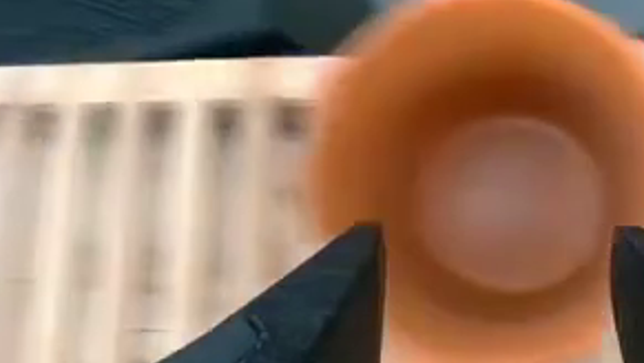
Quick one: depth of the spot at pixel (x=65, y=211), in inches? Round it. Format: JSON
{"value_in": 12}
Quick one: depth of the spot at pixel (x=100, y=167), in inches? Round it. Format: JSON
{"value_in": 12}
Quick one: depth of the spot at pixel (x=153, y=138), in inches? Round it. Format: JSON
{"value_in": 12}
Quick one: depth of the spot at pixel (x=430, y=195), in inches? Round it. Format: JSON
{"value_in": 6}
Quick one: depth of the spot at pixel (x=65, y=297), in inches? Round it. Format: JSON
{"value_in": 12}
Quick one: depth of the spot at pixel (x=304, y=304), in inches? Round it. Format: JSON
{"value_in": 3}
